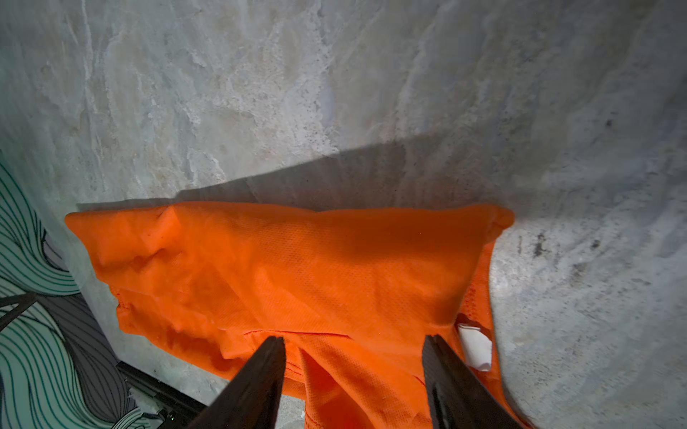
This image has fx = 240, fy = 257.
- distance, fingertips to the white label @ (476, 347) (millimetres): 86
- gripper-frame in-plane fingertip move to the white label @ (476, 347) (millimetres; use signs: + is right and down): (72, 38)
